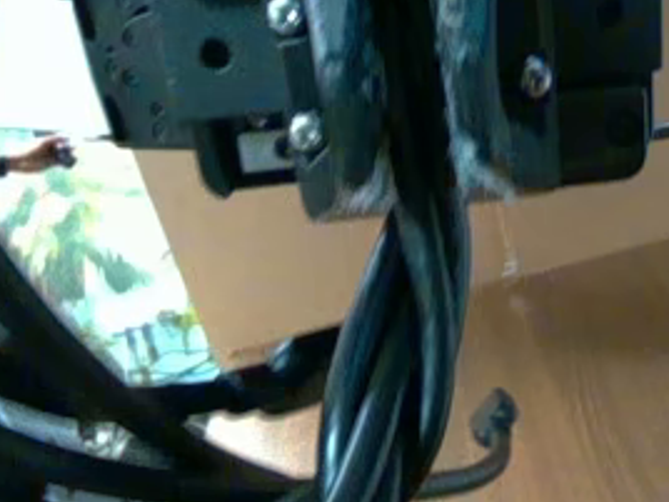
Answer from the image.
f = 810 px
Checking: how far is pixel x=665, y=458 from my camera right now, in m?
0.646

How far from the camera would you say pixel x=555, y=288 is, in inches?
38.9

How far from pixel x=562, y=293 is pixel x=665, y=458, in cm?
35.3

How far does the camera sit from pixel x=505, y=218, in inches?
40.1

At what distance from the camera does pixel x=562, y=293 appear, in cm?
97.7

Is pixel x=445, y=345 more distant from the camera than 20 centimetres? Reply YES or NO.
NO.

